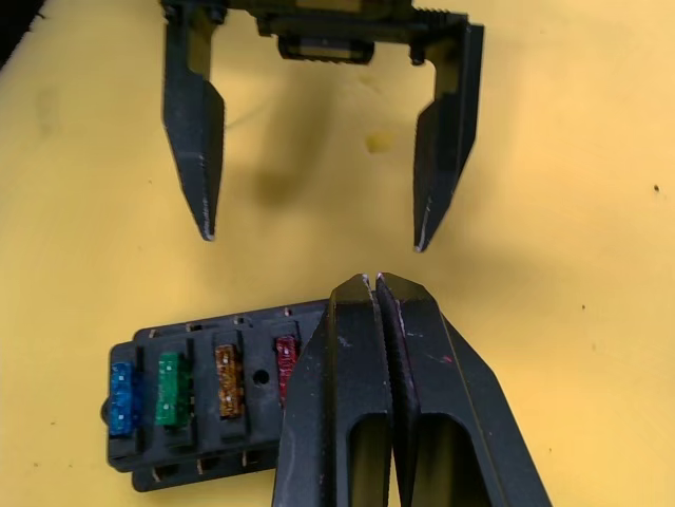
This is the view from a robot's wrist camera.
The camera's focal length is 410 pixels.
Can you tell how far the spot at <250, 483> is from the camera?
13.5 cm
Say how much deeper the spot at <322, 91> sits than the spot at <333, 303>.
11.0 cm
I want the depth gap: how far behind the spot at <398, 332> is the spot at <366, 132>?
11.0 cm
Which has the larger distance to the camera, the spot at <47, 36> or the spot at <280, 271>?
the spot at <47, 36>
